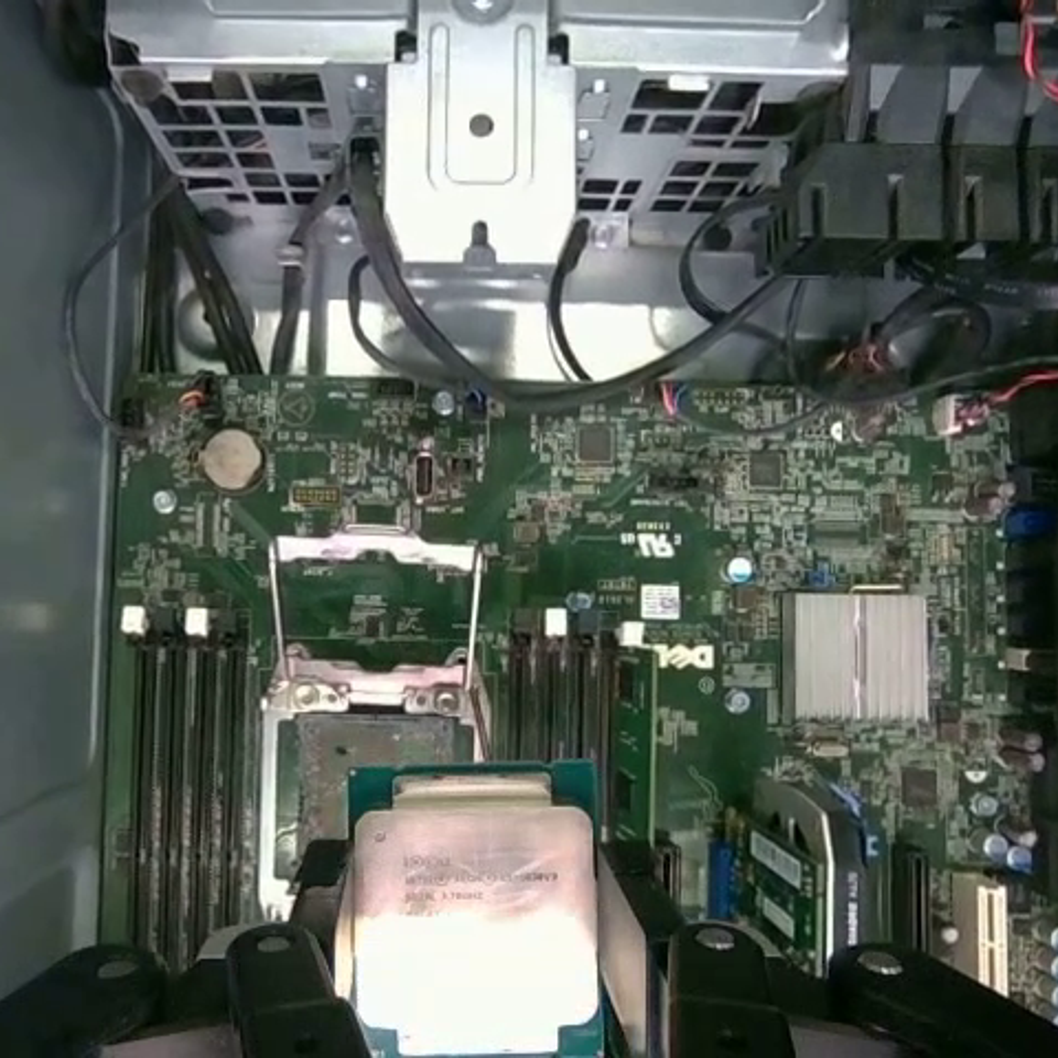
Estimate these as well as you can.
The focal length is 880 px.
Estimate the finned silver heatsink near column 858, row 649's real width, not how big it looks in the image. 1.8 inches.
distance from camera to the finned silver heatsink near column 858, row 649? 11.2 inches.
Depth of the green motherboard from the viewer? 11.6 inches.
